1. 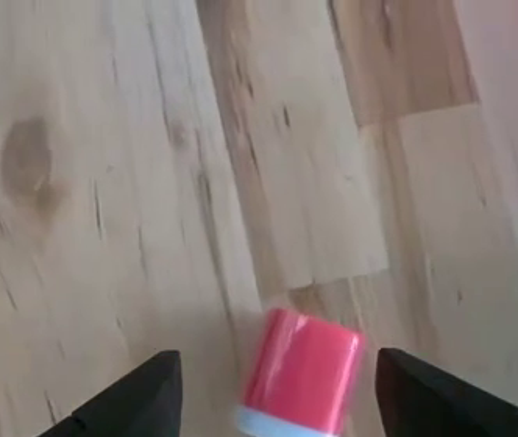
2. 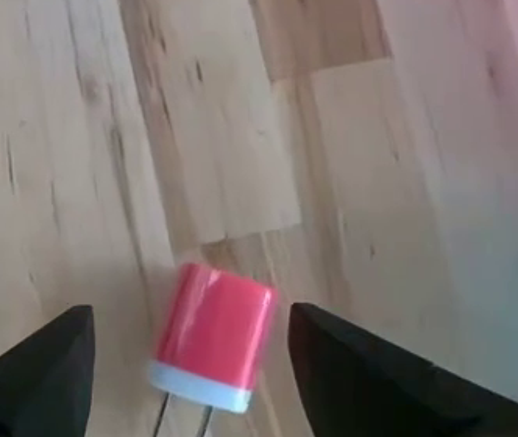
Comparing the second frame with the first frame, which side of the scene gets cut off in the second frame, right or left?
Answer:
Left.
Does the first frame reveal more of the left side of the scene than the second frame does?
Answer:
Yes.
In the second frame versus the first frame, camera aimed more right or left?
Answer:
Right.
